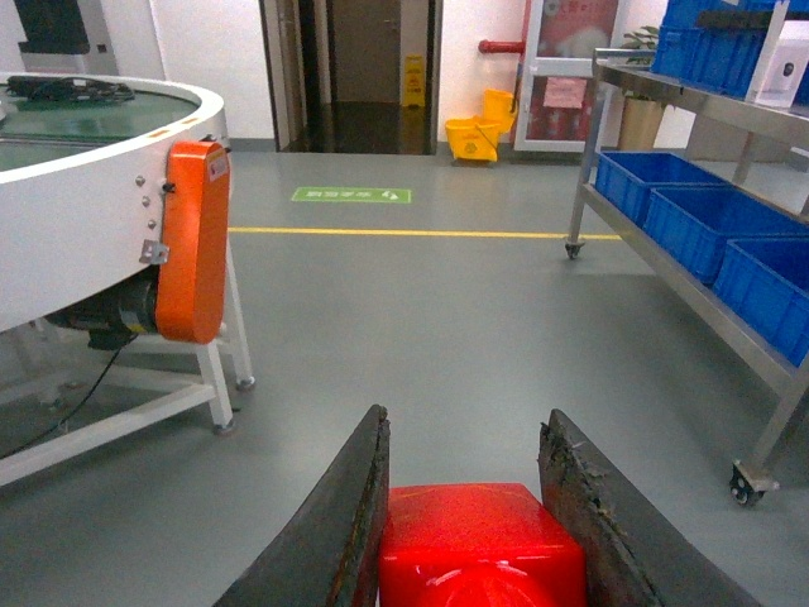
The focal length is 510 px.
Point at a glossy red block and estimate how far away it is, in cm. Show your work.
Position in the image: (480, 544)
Edges: (382, 545), (578, 545)
Size in pixels = 578 - 382 = 196 px
Real size ~ 3.1 cm
Distance from the camera = focal length * real size / size in pixels = 510 * 3.1 / 196 = 8.1 cm
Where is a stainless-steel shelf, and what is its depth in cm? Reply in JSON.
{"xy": [709, 110], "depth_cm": 144.6}
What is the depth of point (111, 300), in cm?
110.2
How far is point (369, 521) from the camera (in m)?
0.07
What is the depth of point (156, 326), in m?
1.12
